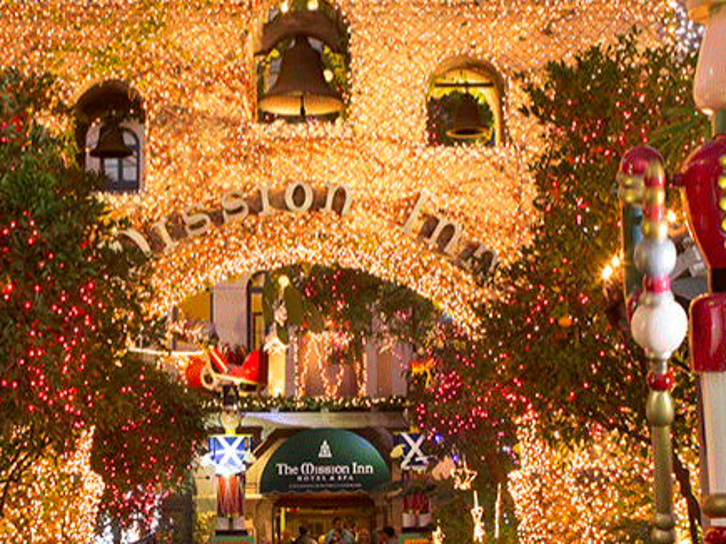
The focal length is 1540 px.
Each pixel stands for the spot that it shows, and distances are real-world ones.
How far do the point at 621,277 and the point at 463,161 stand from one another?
6635 mm

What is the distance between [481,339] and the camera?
1106 cm

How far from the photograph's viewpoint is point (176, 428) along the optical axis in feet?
64.5

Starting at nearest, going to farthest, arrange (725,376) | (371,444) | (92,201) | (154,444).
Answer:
1. (725,376)
2. (92,201)
3. (154,444)
4. (371,444)

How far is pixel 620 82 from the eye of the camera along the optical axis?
10461 millimetres

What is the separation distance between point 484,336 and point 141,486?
9387 millimetres

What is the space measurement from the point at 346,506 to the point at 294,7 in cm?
2266

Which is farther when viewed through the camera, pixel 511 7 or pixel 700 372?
pixel 511 7

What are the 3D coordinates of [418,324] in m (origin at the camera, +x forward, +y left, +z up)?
(22.80, -0.81, -0.77)

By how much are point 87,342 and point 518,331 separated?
2883mm

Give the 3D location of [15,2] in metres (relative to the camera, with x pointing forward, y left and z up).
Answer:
(12.48, 2.83, 2.20)

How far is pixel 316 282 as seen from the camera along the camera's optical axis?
2270 cm

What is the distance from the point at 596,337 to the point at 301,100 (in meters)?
4.10

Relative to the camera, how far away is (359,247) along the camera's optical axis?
1296cm

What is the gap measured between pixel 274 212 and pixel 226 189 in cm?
44

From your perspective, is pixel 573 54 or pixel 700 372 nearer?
pixel 700 372

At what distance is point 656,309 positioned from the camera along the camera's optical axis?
5.18m

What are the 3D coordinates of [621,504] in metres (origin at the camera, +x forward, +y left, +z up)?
(13.19, -2.18, -1.97)

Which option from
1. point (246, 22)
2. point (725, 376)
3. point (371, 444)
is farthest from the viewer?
point (371, 444)

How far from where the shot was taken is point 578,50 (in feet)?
41.7

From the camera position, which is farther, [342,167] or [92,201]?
[342,167]

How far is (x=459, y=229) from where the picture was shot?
12600 mm

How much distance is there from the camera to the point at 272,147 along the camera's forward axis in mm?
12637
